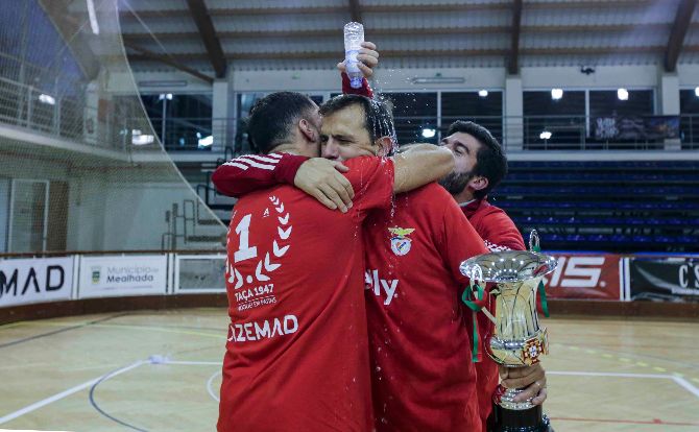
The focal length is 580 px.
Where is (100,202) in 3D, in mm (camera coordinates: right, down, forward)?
(-3279, -172, 7691)

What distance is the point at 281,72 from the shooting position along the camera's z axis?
14.8 metres

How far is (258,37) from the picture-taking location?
46.2 ft

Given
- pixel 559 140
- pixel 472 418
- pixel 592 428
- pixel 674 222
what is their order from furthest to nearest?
pixel 559 140 > pixel 674 222 > pixel 592 428 > pixel 472 418

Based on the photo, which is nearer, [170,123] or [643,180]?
[643,180]

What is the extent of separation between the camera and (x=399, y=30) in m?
13.4

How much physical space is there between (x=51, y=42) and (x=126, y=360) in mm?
3439

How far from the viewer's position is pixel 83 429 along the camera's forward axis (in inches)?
140

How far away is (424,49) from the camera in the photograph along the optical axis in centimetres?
1384

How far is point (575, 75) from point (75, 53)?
11525 millimetres

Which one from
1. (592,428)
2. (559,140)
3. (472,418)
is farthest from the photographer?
(559,140)

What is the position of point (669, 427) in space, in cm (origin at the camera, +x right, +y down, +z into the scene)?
(199, 132, 363)

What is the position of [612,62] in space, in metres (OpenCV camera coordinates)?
(6.29, -3.67, 13.94)

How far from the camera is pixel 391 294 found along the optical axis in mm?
1312

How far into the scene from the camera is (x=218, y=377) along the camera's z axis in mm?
4953

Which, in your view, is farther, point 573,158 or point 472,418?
point 573,158

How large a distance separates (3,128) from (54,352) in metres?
2.74

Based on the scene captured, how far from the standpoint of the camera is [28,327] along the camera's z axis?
7641mm

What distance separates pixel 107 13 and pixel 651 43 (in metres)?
12.0

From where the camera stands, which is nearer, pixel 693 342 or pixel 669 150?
pixel 693 342

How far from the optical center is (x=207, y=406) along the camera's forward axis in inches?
159

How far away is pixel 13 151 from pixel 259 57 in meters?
8.40

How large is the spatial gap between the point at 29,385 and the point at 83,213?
146 inches
